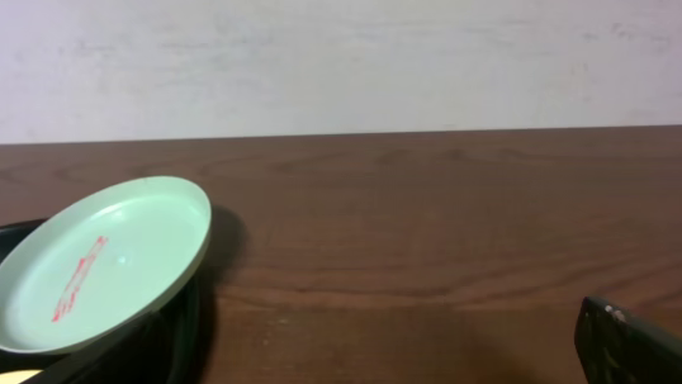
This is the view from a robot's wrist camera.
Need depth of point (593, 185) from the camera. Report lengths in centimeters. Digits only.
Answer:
44.3
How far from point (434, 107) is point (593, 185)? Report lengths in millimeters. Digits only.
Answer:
231
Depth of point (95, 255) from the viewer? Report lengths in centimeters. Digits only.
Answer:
37.0
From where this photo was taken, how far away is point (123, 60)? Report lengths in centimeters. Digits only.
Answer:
58.2
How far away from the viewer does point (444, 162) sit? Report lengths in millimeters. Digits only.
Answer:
514
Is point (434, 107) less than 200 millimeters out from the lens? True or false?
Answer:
false
